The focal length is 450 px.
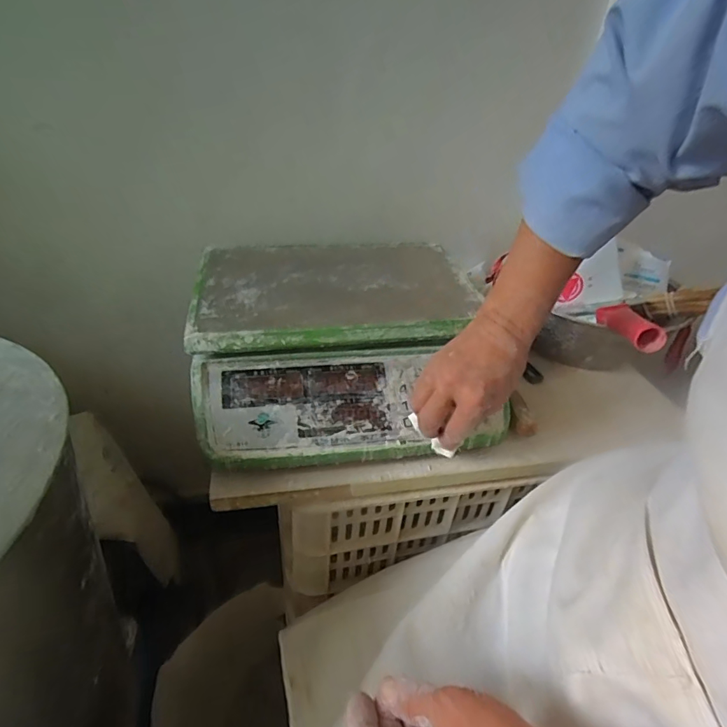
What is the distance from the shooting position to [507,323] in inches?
15.29

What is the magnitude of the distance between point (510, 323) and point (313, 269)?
260mm

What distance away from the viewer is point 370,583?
1.547 ft

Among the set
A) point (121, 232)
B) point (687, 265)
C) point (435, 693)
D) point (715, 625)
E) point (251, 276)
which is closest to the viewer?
point (715, 625)

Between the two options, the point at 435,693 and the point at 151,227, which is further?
the point at 151,227

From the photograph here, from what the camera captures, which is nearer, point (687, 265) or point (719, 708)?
point (719, 708)

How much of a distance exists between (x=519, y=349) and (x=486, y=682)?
26.5 cm

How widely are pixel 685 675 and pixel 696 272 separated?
101.4 cm

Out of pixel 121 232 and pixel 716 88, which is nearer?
pixel 716 88

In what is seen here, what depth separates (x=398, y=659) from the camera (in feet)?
1.221

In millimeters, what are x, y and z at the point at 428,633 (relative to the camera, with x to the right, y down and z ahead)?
(54, 227, 380)

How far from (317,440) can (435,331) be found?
0.536ft

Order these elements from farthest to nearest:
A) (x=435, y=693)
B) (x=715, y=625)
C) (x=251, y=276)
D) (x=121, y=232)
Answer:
(x=121, y=232) → (x=251, y=276) → (x=435, y=693) → (x=715, y=625)

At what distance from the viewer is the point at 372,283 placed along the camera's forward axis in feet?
1.772

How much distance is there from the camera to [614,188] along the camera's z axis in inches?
13.41

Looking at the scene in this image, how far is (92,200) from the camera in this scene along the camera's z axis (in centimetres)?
55.6

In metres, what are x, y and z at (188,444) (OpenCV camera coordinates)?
(-0.340, 0.157, 0.878)

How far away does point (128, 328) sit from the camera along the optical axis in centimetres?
73.4

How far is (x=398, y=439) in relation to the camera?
0.438 metres

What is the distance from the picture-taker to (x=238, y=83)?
1.477ft

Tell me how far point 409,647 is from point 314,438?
0.192 m

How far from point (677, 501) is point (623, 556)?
0.053 metres

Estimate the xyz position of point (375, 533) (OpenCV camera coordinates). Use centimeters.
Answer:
(1.4, 19.0, 50.6)
